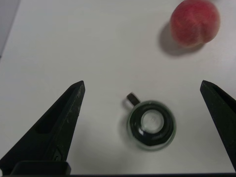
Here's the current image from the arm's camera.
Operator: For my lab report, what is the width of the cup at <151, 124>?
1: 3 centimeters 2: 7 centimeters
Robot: 2
